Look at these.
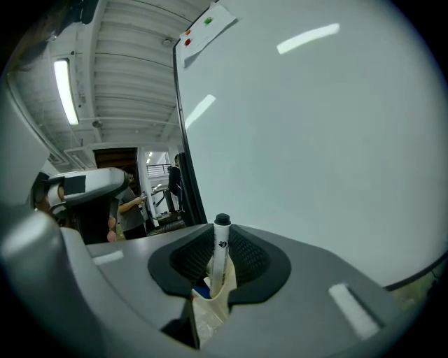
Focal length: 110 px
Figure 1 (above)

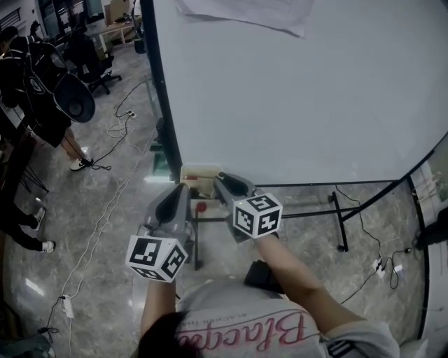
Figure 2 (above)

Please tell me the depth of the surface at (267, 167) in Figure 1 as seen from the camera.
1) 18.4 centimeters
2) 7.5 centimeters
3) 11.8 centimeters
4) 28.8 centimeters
3
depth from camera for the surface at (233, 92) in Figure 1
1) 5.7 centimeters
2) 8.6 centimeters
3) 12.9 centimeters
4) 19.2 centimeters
3
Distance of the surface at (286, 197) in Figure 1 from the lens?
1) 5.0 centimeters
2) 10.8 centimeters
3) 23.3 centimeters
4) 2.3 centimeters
2
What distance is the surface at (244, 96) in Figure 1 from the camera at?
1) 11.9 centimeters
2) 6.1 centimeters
1
